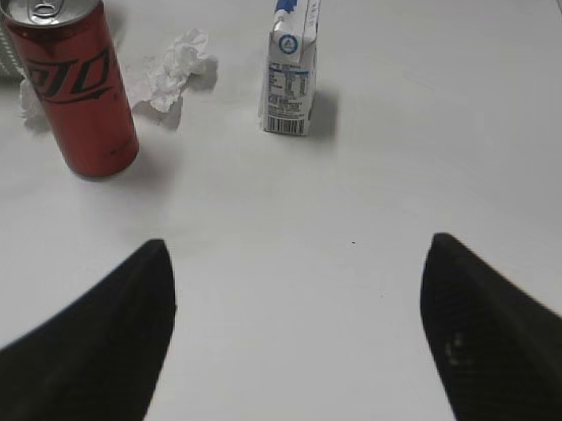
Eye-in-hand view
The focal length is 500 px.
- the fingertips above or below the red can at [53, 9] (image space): below
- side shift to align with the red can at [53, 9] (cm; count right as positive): -13.4
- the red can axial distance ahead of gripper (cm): 19.5
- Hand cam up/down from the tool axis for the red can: up
